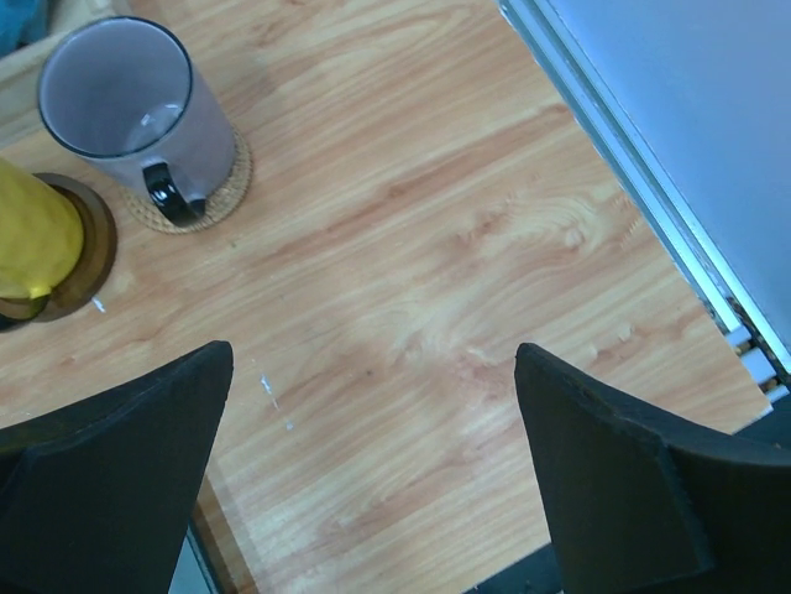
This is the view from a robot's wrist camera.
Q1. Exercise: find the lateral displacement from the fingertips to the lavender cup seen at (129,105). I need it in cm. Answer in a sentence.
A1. Laterally, the lavender cup seen at (129,105) lies away from the gripper tips by 17.5 centimetres left.

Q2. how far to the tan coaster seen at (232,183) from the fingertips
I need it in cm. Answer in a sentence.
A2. From the fingertips, the distance to the tan coaster seen at (232,183) comes to 25.1 centimetres.

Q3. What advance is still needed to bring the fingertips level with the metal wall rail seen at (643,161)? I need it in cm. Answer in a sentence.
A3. Projected onto the approach axis, the distance from the fingertips to the metal wall rail seen at (643,161) comes to 23.4 centimetres.

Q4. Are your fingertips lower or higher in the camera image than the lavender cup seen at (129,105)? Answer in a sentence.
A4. In the camera image, the fingertips appear lower than the lavender cup seen at (129,105).

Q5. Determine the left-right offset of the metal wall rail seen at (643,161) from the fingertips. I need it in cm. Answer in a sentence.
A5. I need to move sideways to line up with the metal wall rail seen at (643,161), and the move is 20.0 centimetres right.

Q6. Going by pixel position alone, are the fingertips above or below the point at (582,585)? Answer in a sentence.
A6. In the image, the fingertips are above the point at (582,585).

